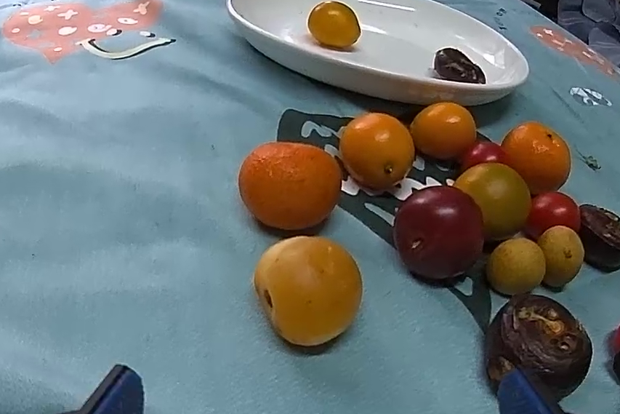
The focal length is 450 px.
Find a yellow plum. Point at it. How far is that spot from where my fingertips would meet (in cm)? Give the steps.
Where the fingertips would meet: pixel (317, 357), depth ~ 13.1 cm
Yellow plum: pixel (309, 289), depth ~ 14.3 cm
Forward = object depth - fingertip depth = 14.3 - 13.1 = 1.2 cm
Right of the fingertips ~ -0.3 cm
Down from the fingertips ~ -1.9 cm
Total distance = sqrt(forward**2 + right**2 + down**2) = sqrt(1.2**2 + (-0.3)**2 + (-1.9)**2) = 2.3 cm
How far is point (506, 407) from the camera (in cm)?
10.7
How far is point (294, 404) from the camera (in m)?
0.14
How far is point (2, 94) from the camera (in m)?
0.24
